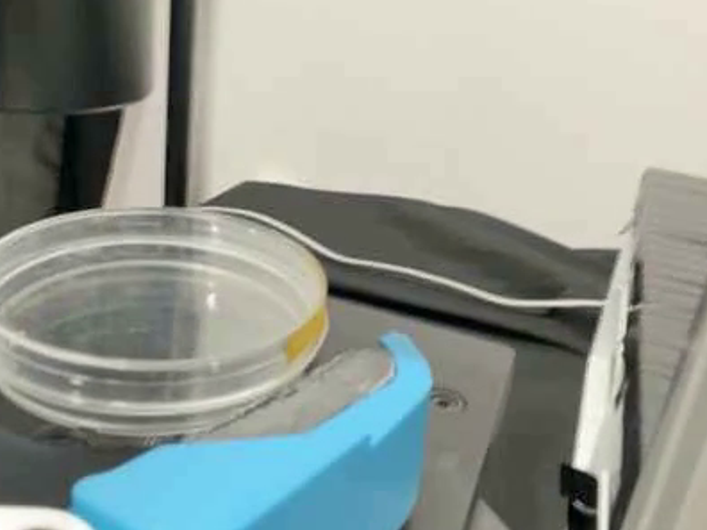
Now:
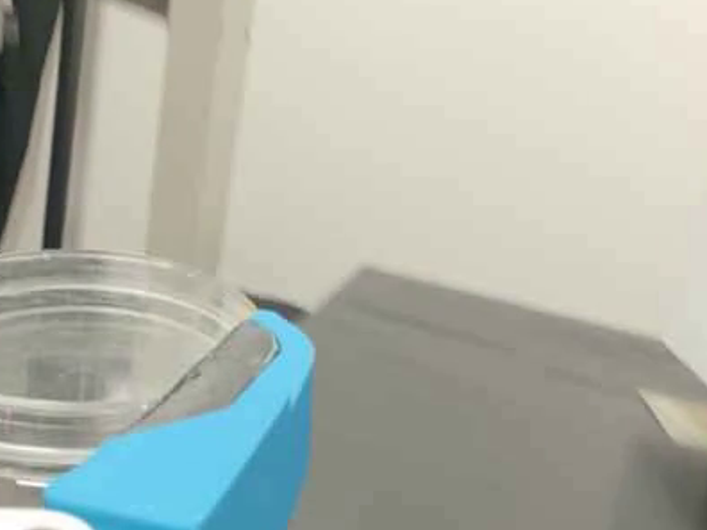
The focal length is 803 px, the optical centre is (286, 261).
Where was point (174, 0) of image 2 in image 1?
out of view
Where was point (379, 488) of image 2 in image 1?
out of view
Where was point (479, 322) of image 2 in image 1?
out of view
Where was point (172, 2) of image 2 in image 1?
out of view
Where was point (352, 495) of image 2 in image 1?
out of view
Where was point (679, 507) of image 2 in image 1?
out of view
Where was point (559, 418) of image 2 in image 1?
out of view
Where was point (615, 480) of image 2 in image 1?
out of view
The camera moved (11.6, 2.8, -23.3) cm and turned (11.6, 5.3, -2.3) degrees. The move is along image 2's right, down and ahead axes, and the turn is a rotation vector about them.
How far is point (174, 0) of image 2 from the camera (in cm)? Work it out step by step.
In image 1: out of view, so can't triangulate
Estimated depth ≈ 32.4 cm
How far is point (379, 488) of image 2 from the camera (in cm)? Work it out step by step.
In image 1: out of view, so can't triangulate
Estimated depth ≈ 39.0 cm
